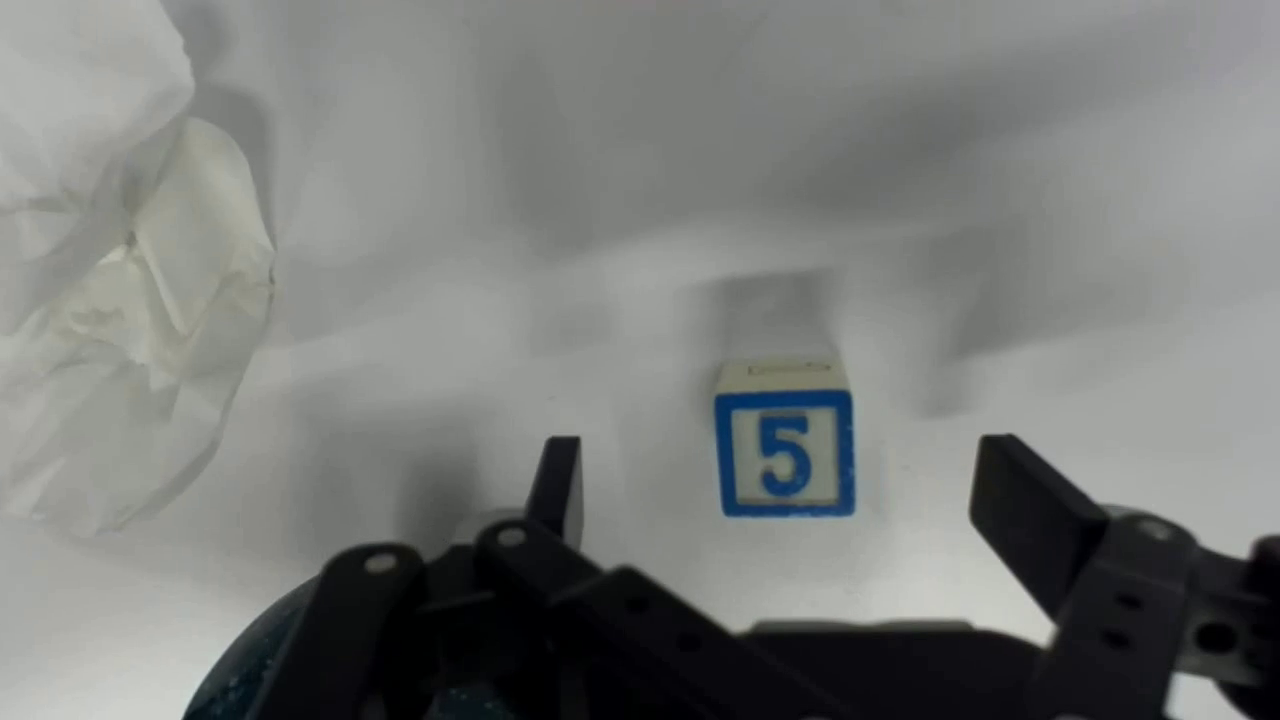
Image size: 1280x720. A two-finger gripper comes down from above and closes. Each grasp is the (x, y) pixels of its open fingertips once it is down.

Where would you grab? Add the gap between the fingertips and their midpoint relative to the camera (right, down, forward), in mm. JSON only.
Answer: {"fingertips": [[682, 417], [895, 417]], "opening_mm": 52, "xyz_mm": [35, 13, 182]}

